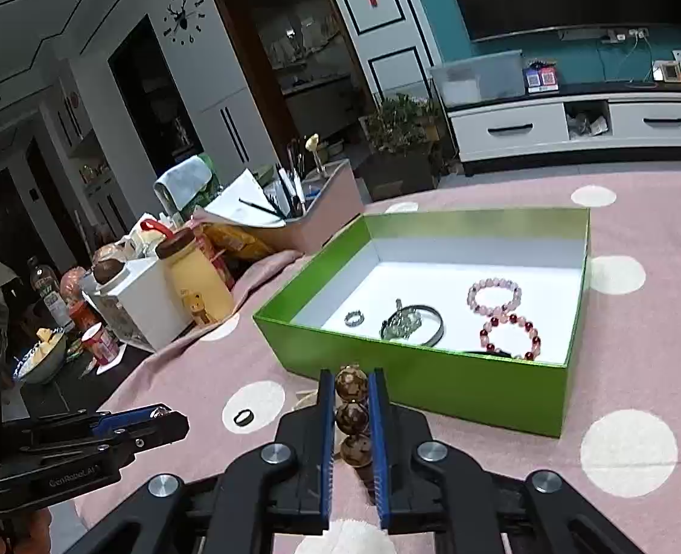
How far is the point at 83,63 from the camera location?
266.8cm

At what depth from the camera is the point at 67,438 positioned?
0.592ft

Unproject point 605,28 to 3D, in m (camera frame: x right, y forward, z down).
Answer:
(1.374, 1.246, -1.329)

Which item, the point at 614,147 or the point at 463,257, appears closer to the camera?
the point at 463,257

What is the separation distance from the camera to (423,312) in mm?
377

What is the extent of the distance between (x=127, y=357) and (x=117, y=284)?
143mm

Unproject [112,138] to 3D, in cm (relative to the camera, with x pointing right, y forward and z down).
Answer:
(-235.4, 311.9, -143.0)

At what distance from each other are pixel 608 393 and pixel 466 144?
5.957 ft

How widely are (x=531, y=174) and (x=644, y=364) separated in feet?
5.625

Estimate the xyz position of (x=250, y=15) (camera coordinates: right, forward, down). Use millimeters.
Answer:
(-745, 2395, -2107)

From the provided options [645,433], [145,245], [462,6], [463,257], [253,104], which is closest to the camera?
[645,433]

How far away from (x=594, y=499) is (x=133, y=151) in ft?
13.857

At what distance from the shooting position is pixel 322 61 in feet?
12.441

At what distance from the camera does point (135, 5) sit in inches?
93.05

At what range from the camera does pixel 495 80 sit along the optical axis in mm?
1546

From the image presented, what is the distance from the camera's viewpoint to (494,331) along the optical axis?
313 mm

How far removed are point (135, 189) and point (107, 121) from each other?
81.6cm

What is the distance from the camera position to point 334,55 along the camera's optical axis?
369.8cm

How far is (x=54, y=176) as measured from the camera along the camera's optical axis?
143.00 inches

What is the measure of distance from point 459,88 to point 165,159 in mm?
3306

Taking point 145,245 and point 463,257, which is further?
point 145,245

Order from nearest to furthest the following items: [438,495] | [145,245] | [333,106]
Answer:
[438,495] < [145,245] < [333,106]

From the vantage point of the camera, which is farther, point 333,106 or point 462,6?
point 333,106
